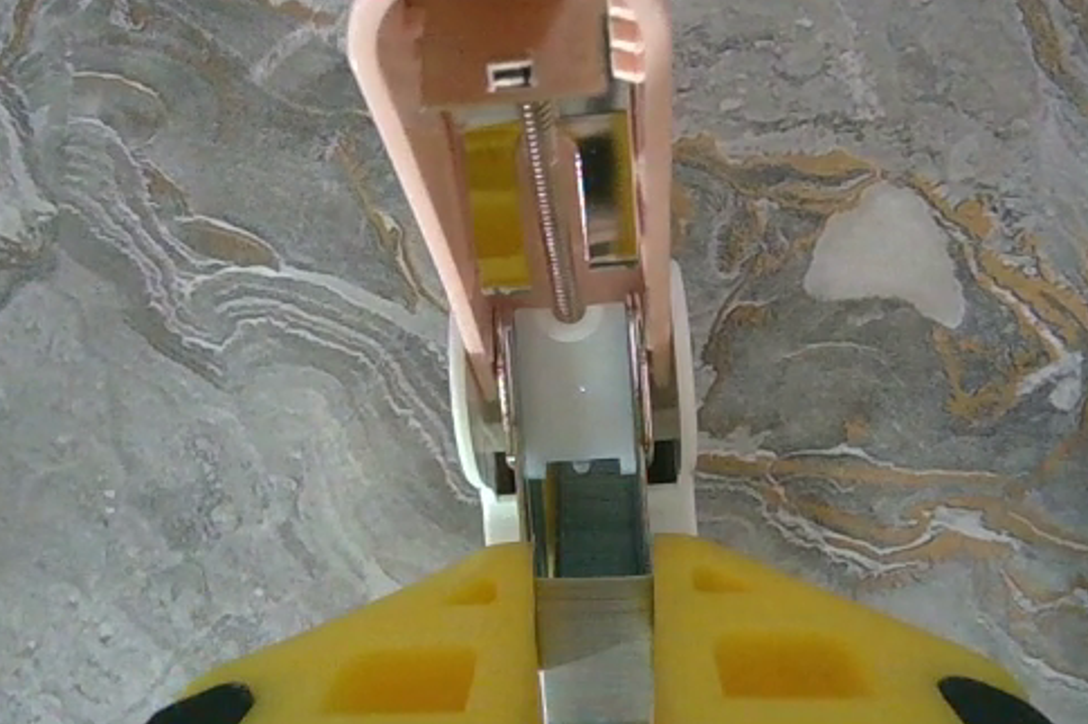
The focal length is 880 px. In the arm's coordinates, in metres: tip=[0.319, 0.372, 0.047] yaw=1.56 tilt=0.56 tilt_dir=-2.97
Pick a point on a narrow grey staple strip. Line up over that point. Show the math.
Narrow grey staple strip: pixel (594, 507)
Spot straight below the gripper: (595, 587)
Error right in the picture ≈ -0.001 m
Error up in the picture ≈ 0.008 m
Picture right, in the arm's axes = (cos(yaw), sin(yaw)) = (cos(1.56), sin(1.56)) = (0.011, 1.000)
Picture up, in the arm's axes = (-sin(yaw), cos(yaw)) = (-1.000, 0.011)
Move = error right × picture right + error up × picture up = -0.001 × (0.011, 1.000) + 0.008 × (-1.000, 0.011) = (-0.008, -0.001) m
New position = tip + move = (0.319, 0.372) + (-0.008, -0.001) = (0.311, 0.371) m
Distance to move = √((-0.008)² + (-0.001)²) = 0.008 m
Already lined up (within 0.02 m)? 0.008 < 0.02, so yes
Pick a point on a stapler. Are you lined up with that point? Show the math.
Stapler: pixel (538, 232)
Spot straight below the gripper: (595, 587)
Error right in the picture ≈ -0.003 m
Error up in the picture ≈ 0.036 m
Picture right, in the arm's axes = (cos(yaw), sin(yaw)) = (cos(1.56), sin(1.56)) = (0.011, 1.000)
Picture up, in the arm's axes = (-sin(yaw), cos(yaw)) = (-1.000, 0.011)
Move = error right × picture right + error up × picture up = -0.003 × (0.011, 1.000) + 0.036 × (-1.000, 0.011) = (-0.036, -0.003) m
New position = tip + move = (0.319, 0.372) + (-0.036, -0.003) = (0.283, 0.369) m
Distance to move = √((-0.036)² + (-0.003)²) = 0.036 m
Lined up (within 0.02 m)? 0.036 ≥ 0.02, so no
